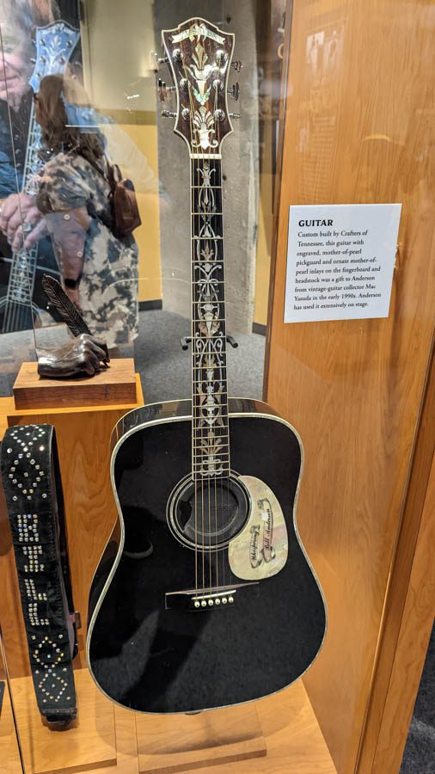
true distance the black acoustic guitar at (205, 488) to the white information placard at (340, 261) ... 440 millimeters
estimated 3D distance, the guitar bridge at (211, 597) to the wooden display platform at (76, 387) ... 408 millimeters
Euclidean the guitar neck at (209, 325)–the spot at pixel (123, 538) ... 344 millimeters
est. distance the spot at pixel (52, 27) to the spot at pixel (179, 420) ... 785 millimeters
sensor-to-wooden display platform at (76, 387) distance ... 1262 millimeters
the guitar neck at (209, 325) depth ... 1113 millimeters
